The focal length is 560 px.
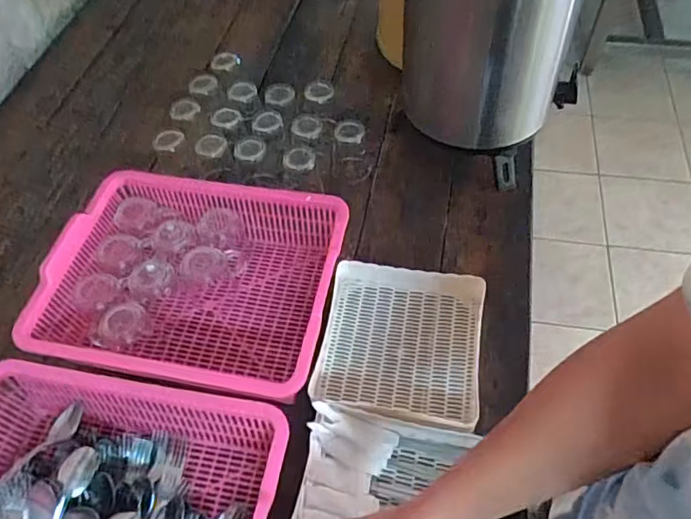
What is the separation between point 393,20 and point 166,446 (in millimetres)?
782

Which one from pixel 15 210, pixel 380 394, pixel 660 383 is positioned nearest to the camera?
pixel 660 383

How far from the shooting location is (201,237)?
32.90 inches

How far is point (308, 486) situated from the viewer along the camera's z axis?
2.191ft

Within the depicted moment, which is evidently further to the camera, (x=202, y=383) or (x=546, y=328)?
(x=546, y=328)

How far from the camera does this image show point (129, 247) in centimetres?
81.1

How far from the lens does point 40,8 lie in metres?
1.25

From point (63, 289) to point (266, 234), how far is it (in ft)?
0.98

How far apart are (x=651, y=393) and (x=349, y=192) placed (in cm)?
67.2

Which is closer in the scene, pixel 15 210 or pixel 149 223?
pixel 149 223

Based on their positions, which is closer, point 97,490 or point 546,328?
point 97,490

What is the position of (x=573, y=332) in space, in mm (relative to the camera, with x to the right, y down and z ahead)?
(625, 200, 1541)

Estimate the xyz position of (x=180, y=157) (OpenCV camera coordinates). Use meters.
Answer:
(-0.280, -0.173, 0.945)

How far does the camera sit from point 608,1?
5.817 feet

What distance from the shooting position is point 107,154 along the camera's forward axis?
0.99m

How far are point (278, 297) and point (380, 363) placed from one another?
18.7cm

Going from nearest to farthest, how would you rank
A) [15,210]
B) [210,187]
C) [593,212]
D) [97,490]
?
[97,490] < [210,187] < [15,210] < [593,212]

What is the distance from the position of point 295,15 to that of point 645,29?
1.30 metres

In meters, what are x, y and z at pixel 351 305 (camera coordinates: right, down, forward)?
(0.008, 0.068, 0.827)

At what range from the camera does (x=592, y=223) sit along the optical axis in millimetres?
1713

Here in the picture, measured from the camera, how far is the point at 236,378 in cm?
66.2

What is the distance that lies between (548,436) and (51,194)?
940 mm

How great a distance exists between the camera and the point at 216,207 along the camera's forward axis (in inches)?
34.01
